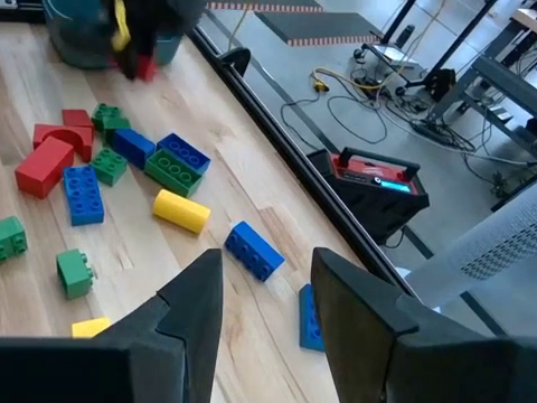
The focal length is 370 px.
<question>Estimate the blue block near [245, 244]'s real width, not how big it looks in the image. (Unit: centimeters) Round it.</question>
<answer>Around 4 cm</answer>
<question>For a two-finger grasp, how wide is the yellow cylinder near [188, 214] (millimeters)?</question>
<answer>Around 31 mm</answer>
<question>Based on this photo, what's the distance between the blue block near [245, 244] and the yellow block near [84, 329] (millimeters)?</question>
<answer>Around 180 mm</answer>
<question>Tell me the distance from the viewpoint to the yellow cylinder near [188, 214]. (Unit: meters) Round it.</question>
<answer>Around 0.40 m</answer>
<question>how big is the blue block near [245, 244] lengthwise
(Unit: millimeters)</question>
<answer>Around 61 mm</answer>
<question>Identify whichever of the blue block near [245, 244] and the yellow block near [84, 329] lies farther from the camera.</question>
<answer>The blue block</answer>
